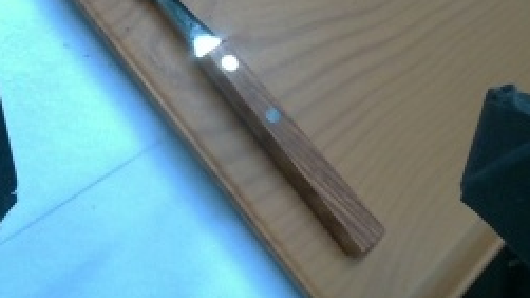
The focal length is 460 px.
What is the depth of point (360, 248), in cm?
17.4
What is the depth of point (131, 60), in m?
0.183
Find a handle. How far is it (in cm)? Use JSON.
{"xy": [345, 216], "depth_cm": 17.9}
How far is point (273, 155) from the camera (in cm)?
18.3
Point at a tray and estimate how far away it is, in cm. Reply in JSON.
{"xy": [395, 1], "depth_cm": 23.2}
